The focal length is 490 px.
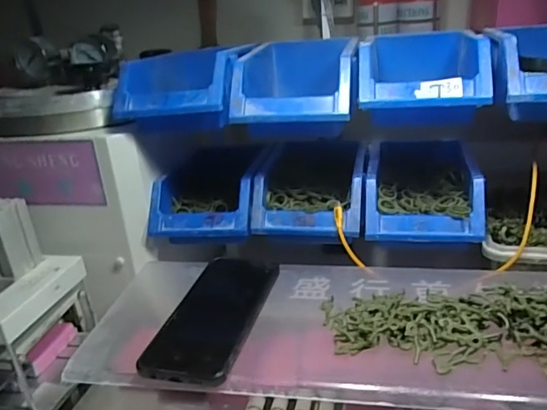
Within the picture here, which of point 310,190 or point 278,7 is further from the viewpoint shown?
point 278,7

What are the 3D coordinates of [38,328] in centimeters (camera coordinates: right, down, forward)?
(-24.1, 12.7, 51.7)

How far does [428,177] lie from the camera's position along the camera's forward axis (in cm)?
57.3

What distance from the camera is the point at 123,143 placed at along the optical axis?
54.0 centimetres

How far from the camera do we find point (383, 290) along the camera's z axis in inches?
18.01

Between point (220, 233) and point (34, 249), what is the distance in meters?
0.207

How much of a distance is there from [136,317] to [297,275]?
160 mm

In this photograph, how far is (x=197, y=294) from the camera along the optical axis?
477mm

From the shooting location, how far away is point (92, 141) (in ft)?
1.765

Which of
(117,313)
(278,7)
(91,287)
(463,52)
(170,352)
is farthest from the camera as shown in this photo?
(278,7)

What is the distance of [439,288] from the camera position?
1.486 ft

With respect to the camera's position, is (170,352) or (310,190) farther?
(310,190)

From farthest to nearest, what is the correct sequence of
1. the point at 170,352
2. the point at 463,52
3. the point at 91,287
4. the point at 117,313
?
the point at 91,287 → the point at 463,52 → the point at 117,313 → the point at 170,352

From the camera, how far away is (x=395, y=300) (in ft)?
1.386

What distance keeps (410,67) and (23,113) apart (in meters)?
0.450

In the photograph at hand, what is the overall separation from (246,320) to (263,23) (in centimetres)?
60.8

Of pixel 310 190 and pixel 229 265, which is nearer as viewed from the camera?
pixel 229 265

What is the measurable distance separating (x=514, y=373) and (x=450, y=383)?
49mm

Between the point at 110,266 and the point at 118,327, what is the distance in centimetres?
14.5

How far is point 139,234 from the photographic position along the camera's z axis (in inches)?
22.84

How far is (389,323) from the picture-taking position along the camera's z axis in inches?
15.63

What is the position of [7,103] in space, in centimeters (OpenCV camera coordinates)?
(-28.9, -11.0, 54.9)

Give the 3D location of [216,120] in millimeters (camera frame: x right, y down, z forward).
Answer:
(-59, -90, 519)
